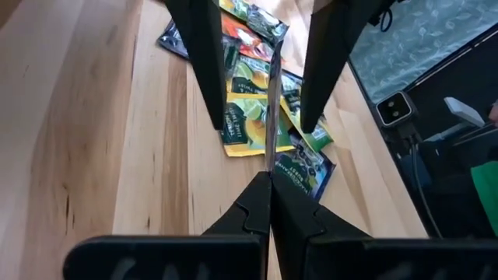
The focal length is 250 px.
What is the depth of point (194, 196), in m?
0.174
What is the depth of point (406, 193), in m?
0.341
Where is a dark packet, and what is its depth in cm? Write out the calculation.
Pixel: (263, 22)
Edge pixels: (247, 13), (283, 37)
Size in the image = √((283 - 247)² + (37 - 13)²) = 43 px
Physical size ≈ 5.9 cm
Distance = focal length · physical size / size in the image = 250 · 5.9 / 43 = 34.3 cm
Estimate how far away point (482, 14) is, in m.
1.728
